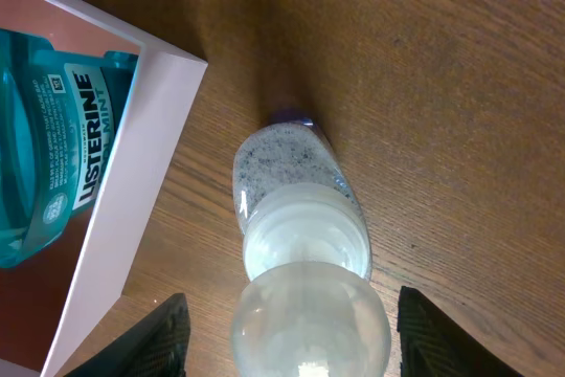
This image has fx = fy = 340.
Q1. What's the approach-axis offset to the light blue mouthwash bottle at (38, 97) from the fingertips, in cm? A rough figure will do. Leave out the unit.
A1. 3

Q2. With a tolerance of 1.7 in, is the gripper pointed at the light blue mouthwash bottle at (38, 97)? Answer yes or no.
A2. no

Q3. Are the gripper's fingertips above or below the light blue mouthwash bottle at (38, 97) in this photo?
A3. below

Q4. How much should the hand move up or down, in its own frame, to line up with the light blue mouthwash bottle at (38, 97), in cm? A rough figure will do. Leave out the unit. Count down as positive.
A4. -5

